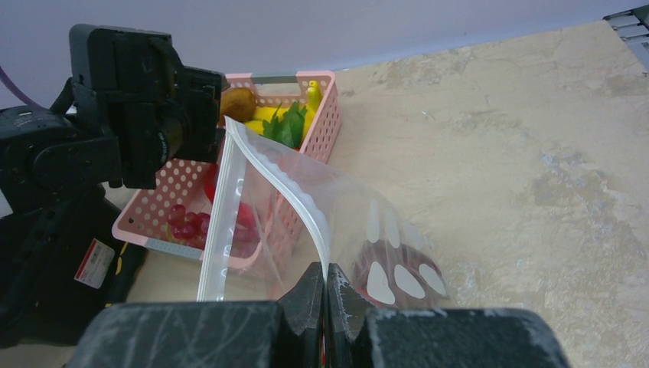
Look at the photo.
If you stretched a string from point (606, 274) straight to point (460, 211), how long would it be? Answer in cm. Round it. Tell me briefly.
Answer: ~14 cm
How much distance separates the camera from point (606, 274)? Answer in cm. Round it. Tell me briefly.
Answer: Close to 31 cm.
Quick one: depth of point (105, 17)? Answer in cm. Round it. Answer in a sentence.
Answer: It's 58 cm away.
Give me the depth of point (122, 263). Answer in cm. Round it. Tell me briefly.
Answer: About 44 cm from the camera.
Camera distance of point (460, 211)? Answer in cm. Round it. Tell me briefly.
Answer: Roughly 39 cm.
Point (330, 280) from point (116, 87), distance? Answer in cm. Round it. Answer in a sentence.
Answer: That's roughly 25 cm.
